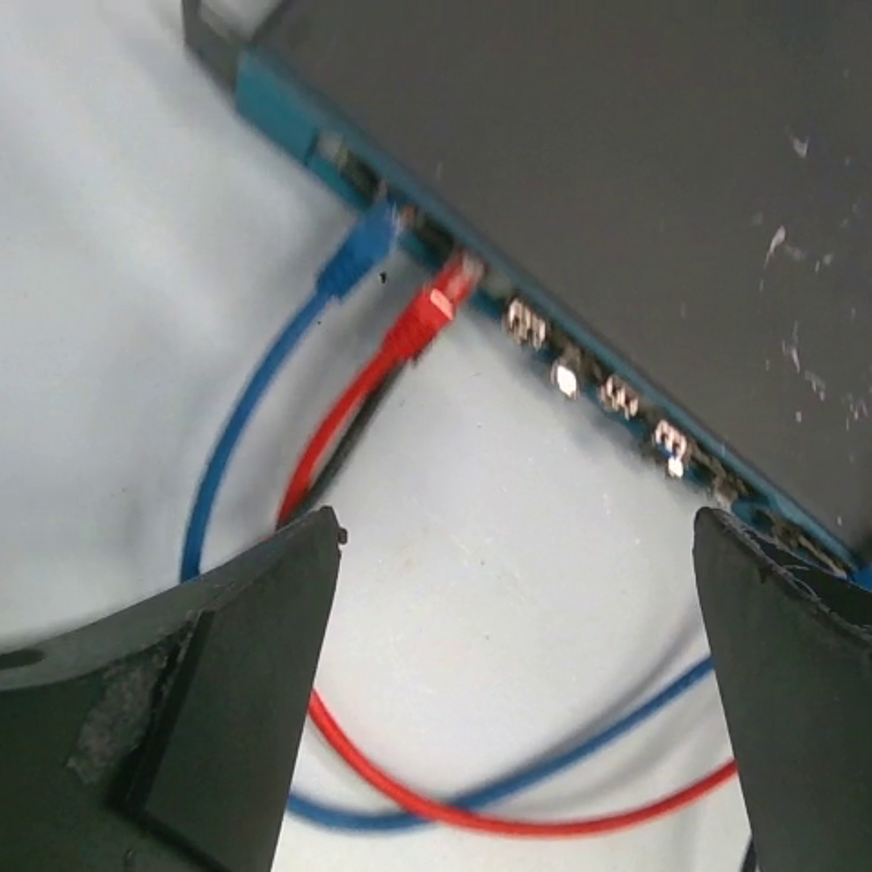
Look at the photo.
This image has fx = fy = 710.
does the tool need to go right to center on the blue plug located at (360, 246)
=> nope
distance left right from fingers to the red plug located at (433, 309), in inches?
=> Approximately 0.9 inches left.
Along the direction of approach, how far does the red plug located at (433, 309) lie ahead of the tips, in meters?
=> 0.079 meters forward.
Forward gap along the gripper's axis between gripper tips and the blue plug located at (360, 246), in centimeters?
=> 9.1 centimeters from the fingertips.
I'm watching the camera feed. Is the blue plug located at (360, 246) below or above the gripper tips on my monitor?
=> The blue plug located at (360, 246) appears above the gripper tips in the 2D image.
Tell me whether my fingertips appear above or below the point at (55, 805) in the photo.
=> The fingertips appear above the point at (55, 805) in the photo.
